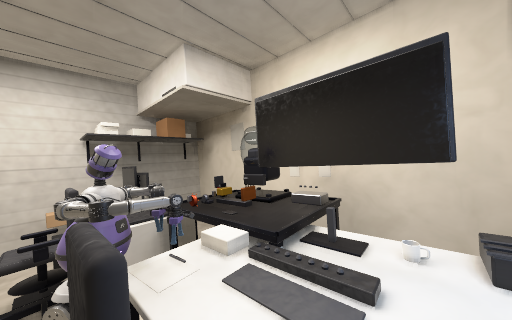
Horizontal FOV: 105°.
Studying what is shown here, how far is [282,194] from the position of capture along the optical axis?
2.200 meters

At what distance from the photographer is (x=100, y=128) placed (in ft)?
10.385

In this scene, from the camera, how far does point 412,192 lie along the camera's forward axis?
2204 millimetres

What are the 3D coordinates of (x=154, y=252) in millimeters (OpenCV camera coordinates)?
(-1127, 1027, 2184)

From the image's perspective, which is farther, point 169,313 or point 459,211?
point 459,211

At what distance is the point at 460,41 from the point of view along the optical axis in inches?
75.17

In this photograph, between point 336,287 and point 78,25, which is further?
point 78,25

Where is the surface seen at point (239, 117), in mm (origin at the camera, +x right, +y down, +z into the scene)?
(-337, -868, 4020)

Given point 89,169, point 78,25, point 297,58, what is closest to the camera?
point 89,169

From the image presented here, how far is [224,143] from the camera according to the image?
14.356ft

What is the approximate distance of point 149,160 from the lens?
4.234m

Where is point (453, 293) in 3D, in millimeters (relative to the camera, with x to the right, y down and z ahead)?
(736, 497, 733)

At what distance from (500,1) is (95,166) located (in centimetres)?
350.8

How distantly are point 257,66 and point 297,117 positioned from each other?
2.748 metres

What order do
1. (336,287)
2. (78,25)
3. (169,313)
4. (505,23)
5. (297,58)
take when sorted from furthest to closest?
(297,58) > (78,25) > (505,23) > (336,287) > (169,313)

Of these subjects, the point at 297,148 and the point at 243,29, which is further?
the point at 243,29

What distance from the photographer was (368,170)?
2.488 meters

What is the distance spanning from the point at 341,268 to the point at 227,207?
4.330 feet

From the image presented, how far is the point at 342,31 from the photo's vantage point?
2.626 meters

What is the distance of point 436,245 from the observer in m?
2.088

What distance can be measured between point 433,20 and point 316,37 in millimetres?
1308

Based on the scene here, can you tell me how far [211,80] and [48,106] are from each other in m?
2.655

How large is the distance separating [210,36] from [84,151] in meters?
2.942
